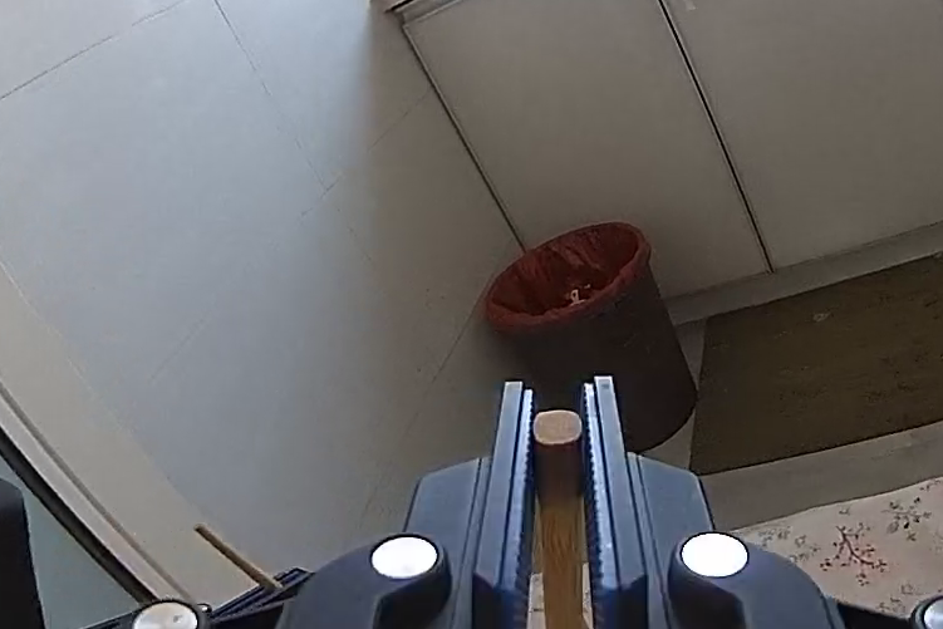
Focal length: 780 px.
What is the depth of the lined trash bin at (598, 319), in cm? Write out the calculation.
Actual size ≈ 23.5 cm
Opposite edges: (520, 369), (669, 320)
Apparent size = √((669 - 520)² + (369 - 320)²) = 157 px
Distance = focal length × actual size / apparent size = 780 × 23.5 / 157 = 116.8 cm
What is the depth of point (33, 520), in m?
0.41
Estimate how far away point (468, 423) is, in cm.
109.3
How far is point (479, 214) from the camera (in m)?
1.29
